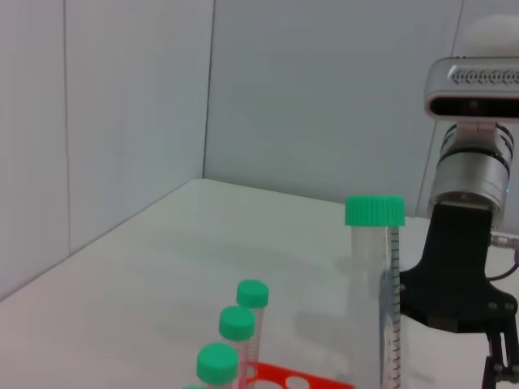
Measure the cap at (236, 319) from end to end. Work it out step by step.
Real size ≈ 2.1 cm
Edges: (236, 306), (236, 341)
Size in pixels = 341 - 306 = 35 px
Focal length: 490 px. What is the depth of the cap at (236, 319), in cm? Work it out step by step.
Distance = focal length × real size / size in pixels = 490 × 2.1 / 35 = 29.4 cm
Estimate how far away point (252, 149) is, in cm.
87.4
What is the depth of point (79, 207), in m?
0.572
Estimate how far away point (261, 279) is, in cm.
57.0
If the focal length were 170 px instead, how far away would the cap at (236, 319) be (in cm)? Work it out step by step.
Distance = focal length × real size / size in pixels = 170 × 2.1 / 35 = 10.2 cm
